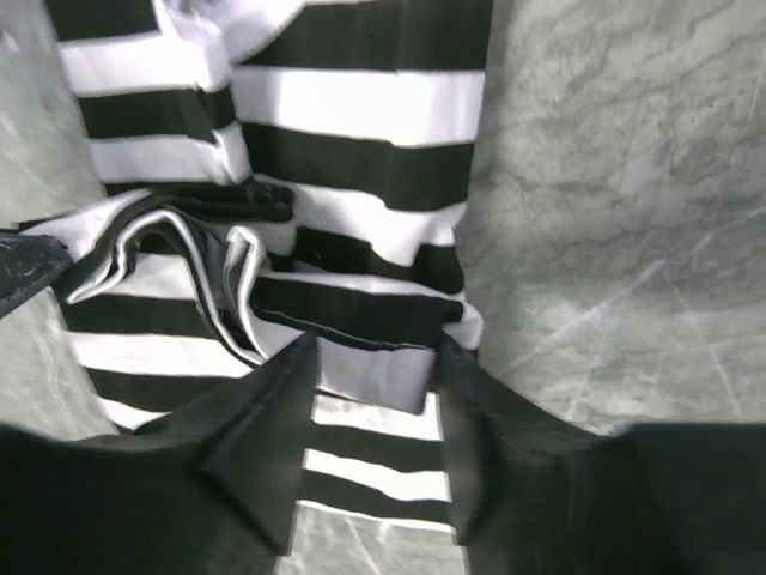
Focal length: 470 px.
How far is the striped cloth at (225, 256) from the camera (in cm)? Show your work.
Real size ≈ 13.9 cm
Opposite edges: (69, 252), (459, 264)
Size in the image = √((459 - 69)² + (264 - 252)²) = 390 px
Depth = focal length × real size / size in the image = 470 × 13.9 / 390 = 16.8 cm
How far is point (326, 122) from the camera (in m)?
0.157
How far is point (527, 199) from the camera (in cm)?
15.6
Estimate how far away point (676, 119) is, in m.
0.130
